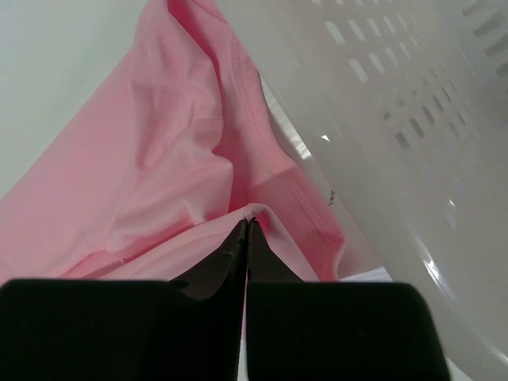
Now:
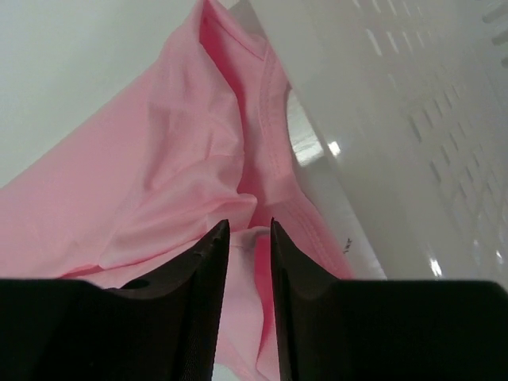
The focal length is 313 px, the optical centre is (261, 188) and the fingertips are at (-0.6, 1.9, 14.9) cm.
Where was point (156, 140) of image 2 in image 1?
[143, 118]
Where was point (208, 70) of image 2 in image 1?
[182, 39]
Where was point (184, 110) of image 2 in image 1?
[165, 84]
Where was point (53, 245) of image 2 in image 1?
[62, 238]
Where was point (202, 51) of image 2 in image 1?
[173, 20]
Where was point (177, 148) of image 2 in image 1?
[163, 123]
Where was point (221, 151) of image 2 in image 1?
[202, 114]
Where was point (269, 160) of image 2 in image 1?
[248, 123]
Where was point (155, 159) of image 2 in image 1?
[145, 136]
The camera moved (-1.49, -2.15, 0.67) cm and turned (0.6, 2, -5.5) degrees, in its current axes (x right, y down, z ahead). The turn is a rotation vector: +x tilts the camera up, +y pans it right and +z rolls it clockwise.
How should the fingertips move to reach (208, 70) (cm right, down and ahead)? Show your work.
In image 1: (182, 39)
Lens distortion: small
Without the rotation = (182, 39) rotated by (-0.6, -2, 5.5) degrees = (185, 34)
Parallax in y = 34 − 70 = -36 px
Pixels from centre = 34 − 188 = -154 px
Depth = (focal length × move down − pixels from centre × move ahead) ÷ parallax = (313 × (-2.15) − (-154) × 0.67) ÷ (-36) = (-672.95 − (-103.18)) ÷ (-36) = -569.77 ÷ (-36) = 15.8 cm
Right of the camera = (x − centre x) × depth ÷ focal length = (208 − 261) × 15.8 ÷ 313 = -2.7 cm
Down from the camera = (y − centre y) × depth ÷ focal length = (70 − 188) × 15.8 ÷ 313 = -6.0 cm
From the fingertips = (right, down, depth) − fingertips = (-2.7, -6.0, 15.8) − (-0.6, 1.9, 14.9) = (-2.1, -7.9, 0.9) cm
Between the fingers? no
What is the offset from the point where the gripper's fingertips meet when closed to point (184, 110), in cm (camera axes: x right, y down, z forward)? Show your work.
In image 1: (165, 84)
Lens distortion: small
Without the rotation = (165, 84) rotated by (-0.6, -2, 5.5) degrees = (164, 77)
Parallax in y = 77 − 110 = -33 px
Pixels from centre = 77 − 188 = -111 px
Depth = (focal length × move down − pixels from centre × move ahead) ÷ parallax = (313 × (-2.15) − (-111) × 0.67) ÷ (-33) = (-672.95 − (-74.37)) ÷ (-33) = -598.58 ÷ (-33) = 18.1 cm
Right of the camera = (x − centre x) × depth ÷ focal length = (184 − 261) × 18.1 ÷ 313 = -4.5 cm
Down from the camera = (y − centre y) × depth ÷ focal length = (110 − 188) × 18.1 ÷ 313 = -4.5 cm
From the fingertips = (right, down, depth) − fingertips = (-4.5, -4.5, 18.1) − (-0.6, 1.9, 14.9) = (-3.9, -6.4, 3.2) cm
Between the fingers? no
